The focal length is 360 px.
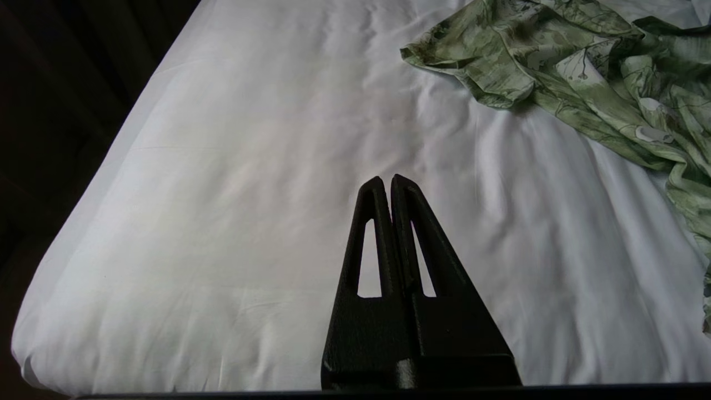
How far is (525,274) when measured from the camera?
320 mm

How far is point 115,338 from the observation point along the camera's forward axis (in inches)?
10.31

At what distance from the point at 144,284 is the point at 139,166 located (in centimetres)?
12.7

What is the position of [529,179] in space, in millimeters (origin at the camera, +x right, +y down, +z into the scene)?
(186, -27, 374)

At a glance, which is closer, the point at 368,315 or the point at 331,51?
the point at 368,315

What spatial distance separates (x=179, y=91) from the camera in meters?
0.41

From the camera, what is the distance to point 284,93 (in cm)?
43.4

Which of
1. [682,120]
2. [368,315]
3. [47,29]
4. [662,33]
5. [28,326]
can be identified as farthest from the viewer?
[47,29]

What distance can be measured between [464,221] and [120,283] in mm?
303

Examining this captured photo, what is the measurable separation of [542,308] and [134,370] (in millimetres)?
323

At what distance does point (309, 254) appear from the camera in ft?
1.02

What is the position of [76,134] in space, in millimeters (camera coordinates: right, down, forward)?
(-886, -229, 1153)

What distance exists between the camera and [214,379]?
0.824ft

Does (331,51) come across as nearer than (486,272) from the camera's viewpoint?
No

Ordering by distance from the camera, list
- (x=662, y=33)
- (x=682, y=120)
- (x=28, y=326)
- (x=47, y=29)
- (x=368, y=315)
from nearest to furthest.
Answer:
(x=368, y=315)
(x=28, y=326)
(x=682, y=120)
(x=662, y=33)
(x=47, y=29)

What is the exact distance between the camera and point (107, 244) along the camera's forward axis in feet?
0.99

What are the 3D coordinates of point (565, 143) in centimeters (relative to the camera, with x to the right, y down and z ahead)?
(23.9, -6.9, 39.9)

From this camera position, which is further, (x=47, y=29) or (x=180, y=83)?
(x=47, y=29)

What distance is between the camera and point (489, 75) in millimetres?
450

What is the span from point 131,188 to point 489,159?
36.1 centimetres

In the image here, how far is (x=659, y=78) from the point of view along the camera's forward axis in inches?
16.68

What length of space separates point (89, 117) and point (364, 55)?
3.720 ft

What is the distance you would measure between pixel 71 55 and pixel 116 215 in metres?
1.14
